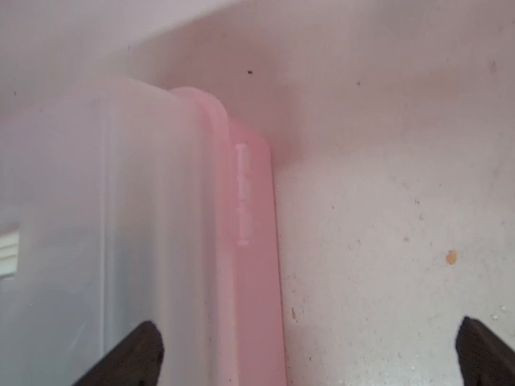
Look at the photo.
Left or right of the claw is the lid at (89, 193)?
[A] left
[B] right
Answer:
[A]
Is it an upward or downward move in the gripper's image to point at the lid at (89, 193)?
[A] up
[B] down
Answer:
[A]
Suppose you drive the end effector forward by 4.3 cm. Would you still come up short of the lid at (89, 193)?
[A] Yes
[B] No
Answer:
[A]
